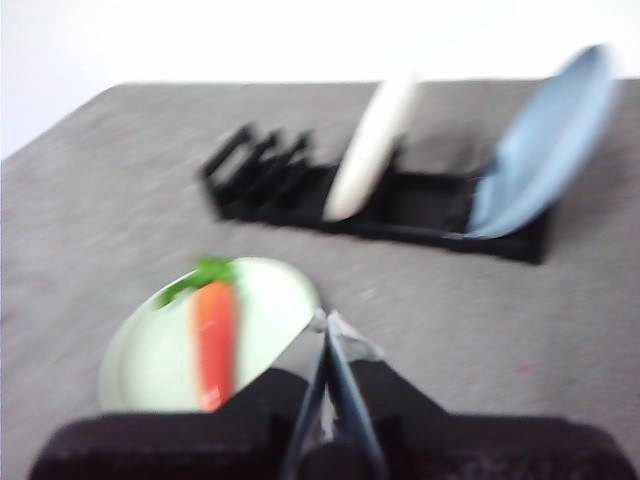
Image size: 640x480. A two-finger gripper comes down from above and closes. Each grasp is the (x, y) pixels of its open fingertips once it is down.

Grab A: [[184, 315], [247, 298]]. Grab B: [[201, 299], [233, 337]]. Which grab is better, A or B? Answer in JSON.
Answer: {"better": "A", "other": "too_narrow"}

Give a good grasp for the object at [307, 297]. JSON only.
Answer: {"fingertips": [[181, 326], [250, 299]]}

